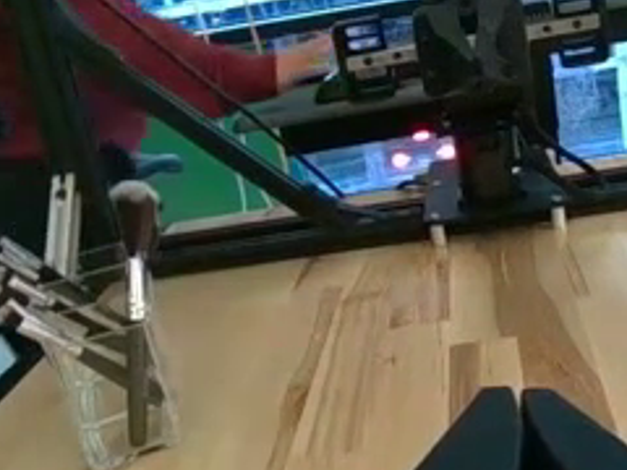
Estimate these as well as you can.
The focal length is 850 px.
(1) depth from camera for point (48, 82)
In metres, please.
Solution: roughly 0.757 metres
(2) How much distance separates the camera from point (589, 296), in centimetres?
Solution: roughly 56.7 centimetres
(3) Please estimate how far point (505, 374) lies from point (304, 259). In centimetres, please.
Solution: roughly 31.2 centimetres
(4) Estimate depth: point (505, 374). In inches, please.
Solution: roughly 19.3 inches
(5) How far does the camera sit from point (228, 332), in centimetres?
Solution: roughly 64.8 centimetres
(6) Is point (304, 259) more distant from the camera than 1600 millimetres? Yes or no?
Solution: no
